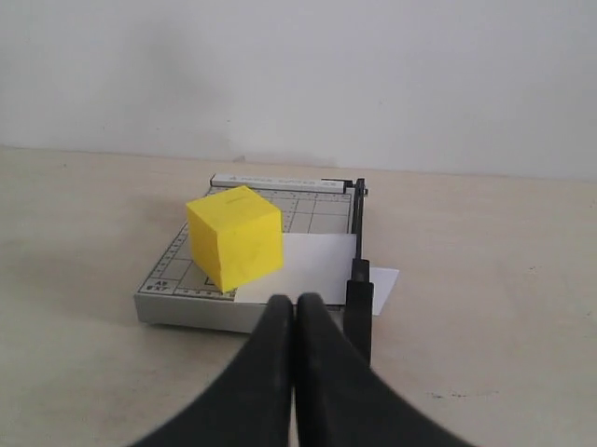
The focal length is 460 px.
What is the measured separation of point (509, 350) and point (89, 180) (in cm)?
59.1

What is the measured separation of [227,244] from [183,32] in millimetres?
402

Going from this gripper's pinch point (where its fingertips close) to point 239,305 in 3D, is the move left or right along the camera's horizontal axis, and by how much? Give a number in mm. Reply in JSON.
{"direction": "left", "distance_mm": 47}

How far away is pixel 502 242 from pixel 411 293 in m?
0.15

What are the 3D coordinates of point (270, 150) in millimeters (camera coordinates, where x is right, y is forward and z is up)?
(-41, 715, 84)

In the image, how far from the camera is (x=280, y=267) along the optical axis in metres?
0.42

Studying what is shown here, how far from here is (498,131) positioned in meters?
0.64

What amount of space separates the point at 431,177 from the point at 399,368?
372 millimetres

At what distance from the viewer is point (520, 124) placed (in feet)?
2.06

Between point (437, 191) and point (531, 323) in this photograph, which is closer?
point (531, 323)

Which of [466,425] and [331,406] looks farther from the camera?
[466,425]

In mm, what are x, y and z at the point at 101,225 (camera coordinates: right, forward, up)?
(-240, 567, -26)

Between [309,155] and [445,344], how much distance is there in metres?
0.39

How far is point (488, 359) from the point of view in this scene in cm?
37.2

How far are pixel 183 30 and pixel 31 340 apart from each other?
0.44 metres

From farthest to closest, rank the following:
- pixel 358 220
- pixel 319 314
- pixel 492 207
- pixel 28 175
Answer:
pixel 28 175 → pixel 492 207 → pixel 358 220 → pixel 319 314

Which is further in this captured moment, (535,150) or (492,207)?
(535,150)

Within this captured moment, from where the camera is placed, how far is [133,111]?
72.4 centimetres

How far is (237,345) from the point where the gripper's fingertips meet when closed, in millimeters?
288

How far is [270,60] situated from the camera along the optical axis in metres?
0.64

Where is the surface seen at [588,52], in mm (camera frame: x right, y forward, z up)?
(357, 568, 186)

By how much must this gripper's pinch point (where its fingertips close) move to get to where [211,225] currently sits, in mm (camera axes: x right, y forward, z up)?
(-68, 248, 15)

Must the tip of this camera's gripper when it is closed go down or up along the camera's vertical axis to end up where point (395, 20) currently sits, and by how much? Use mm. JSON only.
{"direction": "up", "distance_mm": 267}

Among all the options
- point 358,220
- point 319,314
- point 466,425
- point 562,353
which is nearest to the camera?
point 319,314

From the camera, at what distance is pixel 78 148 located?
0.78m

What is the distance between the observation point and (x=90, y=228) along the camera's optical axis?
563 millimetres

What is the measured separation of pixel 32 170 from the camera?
2.360 feet
